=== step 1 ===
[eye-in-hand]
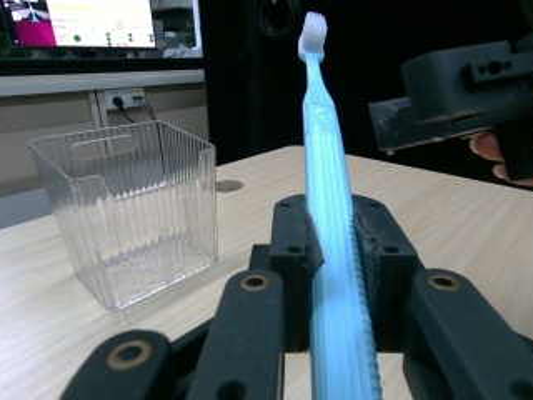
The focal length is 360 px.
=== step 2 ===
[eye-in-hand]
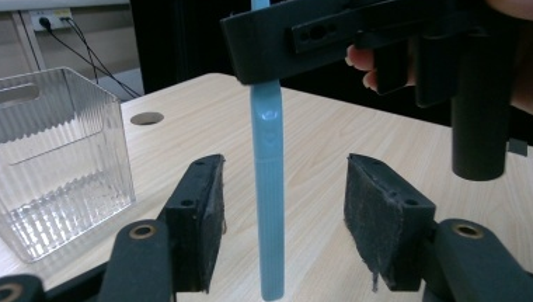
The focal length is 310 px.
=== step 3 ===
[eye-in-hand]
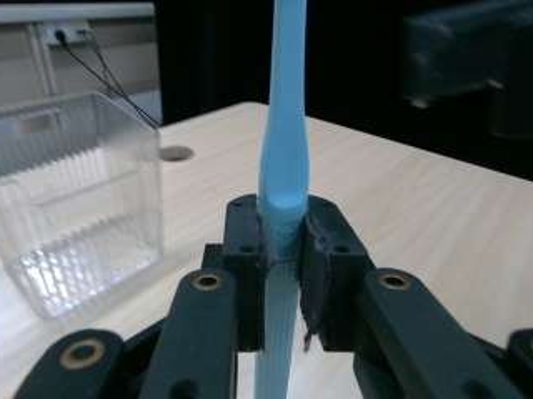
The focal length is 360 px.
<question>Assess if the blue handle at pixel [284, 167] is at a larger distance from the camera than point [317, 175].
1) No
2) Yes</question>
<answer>1</answer>
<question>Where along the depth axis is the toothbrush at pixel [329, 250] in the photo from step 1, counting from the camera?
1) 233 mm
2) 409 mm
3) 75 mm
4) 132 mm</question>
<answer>3</answer>
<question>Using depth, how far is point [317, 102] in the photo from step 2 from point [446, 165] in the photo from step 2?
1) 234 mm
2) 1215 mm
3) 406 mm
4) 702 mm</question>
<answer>1</answer>
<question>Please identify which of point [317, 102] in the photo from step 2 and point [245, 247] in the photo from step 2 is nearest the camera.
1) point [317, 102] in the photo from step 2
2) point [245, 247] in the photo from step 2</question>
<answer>2</answer>
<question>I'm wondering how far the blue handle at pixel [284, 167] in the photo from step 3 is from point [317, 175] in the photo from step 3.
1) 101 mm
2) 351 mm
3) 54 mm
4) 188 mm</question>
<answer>2</answer>
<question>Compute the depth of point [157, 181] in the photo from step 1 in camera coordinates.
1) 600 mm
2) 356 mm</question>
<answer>2</answer>
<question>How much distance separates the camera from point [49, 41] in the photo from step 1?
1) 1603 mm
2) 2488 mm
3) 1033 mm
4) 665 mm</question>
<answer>1</answer>
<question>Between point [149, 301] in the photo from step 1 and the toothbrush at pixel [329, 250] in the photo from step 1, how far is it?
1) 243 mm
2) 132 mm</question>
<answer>1</answer>
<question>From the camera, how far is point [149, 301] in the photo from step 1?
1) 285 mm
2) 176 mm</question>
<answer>1</answer>
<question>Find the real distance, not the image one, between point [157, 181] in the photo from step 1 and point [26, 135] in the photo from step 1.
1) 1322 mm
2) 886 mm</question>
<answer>1</answer>
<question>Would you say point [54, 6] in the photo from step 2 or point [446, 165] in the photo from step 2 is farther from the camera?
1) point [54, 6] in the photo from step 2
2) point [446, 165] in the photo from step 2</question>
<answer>1</answer>
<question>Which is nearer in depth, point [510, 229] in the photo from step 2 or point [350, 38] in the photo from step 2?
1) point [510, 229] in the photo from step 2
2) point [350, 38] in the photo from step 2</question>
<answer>2</answer>
